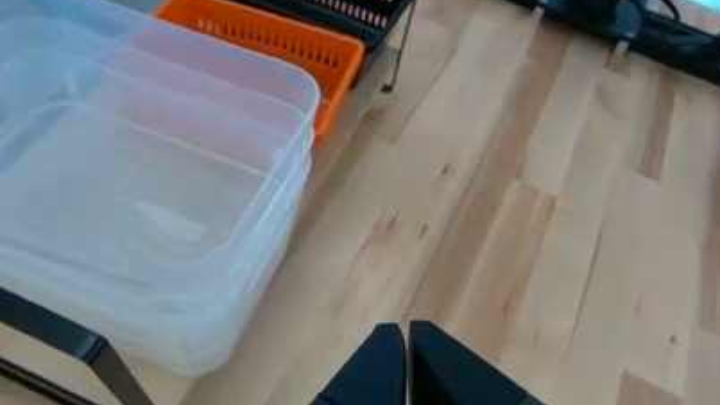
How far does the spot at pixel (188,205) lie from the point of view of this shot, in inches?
16.4 inches.
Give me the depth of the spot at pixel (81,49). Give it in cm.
36.5 centimeters.
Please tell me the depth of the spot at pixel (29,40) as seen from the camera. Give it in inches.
13.9 inches.
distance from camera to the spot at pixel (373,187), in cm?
51.0 centimeters.
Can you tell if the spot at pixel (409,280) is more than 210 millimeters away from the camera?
Yes.
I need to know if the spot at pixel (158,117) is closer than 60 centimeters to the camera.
Yes.
